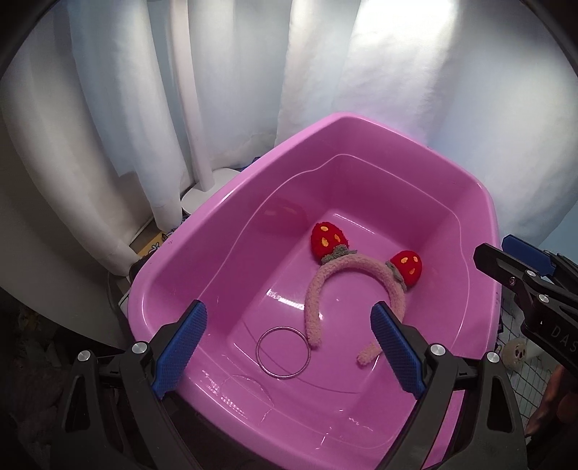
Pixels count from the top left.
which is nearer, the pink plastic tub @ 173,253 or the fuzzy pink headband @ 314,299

The pink plastic tub

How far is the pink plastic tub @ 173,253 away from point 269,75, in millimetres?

366 mm

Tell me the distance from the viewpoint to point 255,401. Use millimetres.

119 mm

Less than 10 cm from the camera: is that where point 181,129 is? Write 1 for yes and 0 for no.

0

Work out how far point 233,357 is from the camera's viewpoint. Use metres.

0.261 m

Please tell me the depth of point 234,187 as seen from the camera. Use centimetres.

17.4 cm

